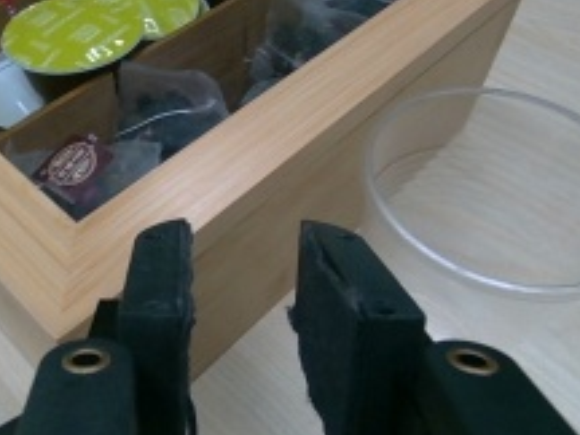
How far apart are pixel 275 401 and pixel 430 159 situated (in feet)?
0.325

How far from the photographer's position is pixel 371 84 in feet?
0.619

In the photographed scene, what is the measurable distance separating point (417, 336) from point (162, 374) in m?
0.033

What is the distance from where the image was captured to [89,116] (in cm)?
20.1

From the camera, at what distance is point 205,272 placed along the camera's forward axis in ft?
0.540

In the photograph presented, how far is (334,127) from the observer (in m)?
0.179

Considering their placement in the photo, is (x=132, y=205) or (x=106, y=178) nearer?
(x=132, y=205)

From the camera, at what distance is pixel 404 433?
78 mm

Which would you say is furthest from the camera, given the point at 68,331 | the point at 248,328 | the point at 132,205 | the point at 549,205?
the point at 248,328

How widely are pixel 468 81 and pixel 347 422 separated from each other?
219 mm

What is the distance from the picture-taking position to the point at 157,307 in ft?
0.242

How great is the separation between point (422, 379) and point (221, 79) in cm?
20.4

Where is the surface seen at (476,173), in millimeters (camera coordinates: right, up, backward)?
(59, 14, -200)

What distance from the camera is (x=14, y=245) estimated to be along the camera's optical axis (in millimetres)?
136

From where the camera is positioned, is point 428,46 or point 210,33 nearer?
point 428,46

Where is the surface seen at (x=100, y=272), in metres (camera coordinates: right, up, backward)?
(-0.045, -0.013, -0.134)

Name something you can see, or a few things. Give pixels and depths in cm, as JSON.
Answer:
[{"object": "box", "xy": [336, 162], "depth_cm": 19.7}]

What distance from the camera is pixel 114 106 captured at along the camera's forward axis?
20.8 cm
